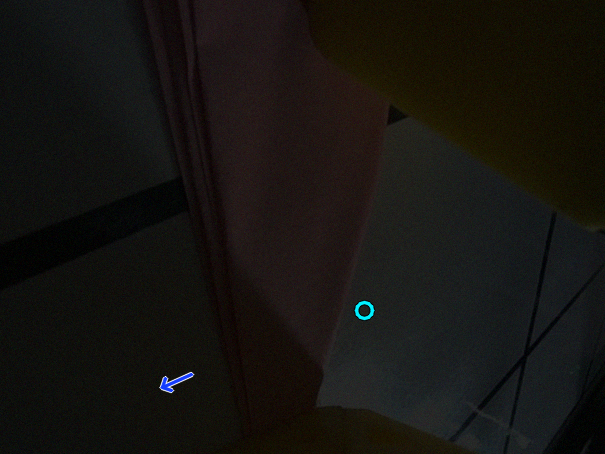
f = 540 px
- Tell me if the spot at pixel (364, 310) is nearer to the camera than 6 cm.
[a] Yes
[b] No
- b
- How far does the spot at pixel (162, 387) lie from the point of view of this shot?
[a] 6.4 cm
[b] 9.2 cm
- a
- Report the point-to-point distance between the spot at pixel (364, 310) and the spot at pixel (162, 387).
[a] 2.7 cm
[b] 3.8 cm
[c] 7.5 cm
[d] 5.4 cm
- b
